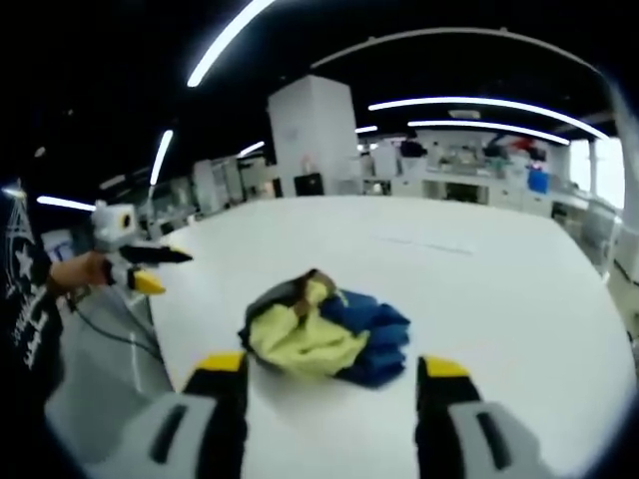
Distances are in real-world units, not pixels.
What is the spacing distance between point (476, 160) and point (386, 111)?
274.0 centimetres

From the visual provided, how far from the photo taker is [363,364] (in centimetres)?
19.8

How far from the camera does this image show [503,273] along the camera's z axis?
0.32 m

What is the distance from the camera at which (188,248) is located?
2.641 ft

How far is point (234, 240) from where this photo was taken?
2.568 feet

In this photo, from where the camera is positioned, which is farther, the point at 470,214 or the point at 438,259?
the point at 470,214

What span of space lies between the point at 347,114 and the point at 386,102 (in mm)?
1806

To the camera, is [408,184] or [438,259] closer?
[438,259]

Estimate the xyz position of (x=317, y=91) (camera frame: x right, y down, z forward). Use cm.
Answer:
(-15.6, -244.6, 232.7)

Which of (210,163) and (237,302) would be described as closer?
(237,302)

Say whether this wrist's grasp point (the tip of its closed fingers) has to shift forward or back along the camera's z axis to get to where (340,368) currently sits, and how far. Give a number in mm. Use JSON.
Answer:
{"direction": "forward", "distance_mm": 79}

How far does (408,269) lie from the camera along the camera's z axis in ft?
1.31

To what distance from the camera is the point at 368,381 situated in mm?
195

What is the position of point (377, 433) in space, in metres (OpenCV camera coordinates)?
(0.046, 0.159, 0.138)

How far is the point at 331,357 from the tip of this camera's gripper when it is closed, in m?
0.07

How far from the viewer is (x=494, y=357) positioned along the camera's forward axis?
0.568 ft

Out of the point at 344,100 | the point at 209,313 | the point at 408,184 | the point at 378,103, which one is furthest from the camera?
the point at 378,103

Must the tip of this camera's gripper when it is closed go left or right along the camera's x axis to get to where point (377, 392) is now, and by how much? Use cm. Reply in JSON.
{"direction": "right", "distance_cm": 4.0}

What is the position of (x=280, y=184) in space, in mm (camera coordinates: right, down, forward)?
(-826, -1304, 3410)

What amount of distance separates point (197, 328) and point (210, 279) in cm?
20.2

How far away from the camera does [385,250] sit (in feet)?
1.63

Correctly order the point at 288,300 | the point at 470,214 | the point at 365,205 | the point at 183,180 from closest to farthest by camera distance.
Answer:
the point at 288,300
the point at 470,214
the point at 365,205
the point at 183,180

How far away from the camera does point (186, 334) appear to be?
0.959ft

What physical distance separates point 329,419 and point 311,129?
10.326 ft

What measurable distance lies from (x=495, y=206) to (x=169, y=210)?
6.54m

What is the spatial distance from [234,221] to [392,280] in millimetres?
1112

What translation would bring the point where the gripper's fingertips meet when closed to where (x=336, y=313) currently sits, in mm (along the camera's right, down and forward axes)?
(-1, 6, 100)
